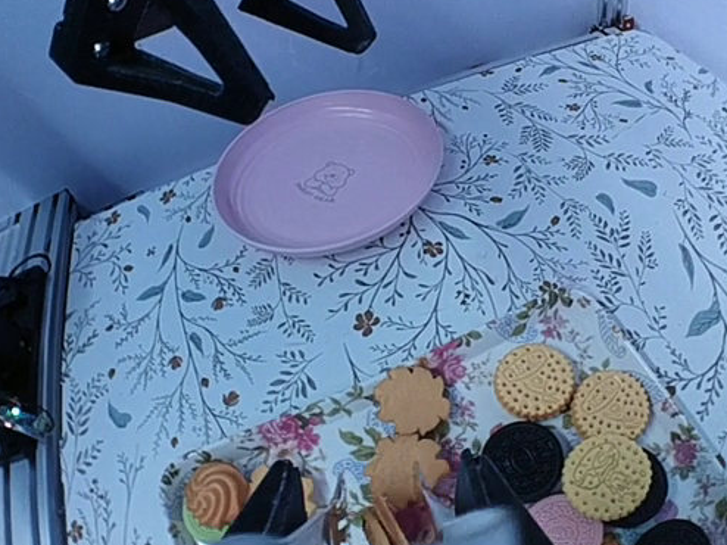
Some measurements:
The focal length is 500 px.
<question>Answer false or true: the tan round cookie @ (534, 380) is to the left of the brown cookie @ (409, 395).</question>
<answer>false</answer>
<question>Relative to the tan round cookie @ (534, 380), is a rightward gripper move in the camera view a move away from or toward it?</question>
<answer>toward</answer>
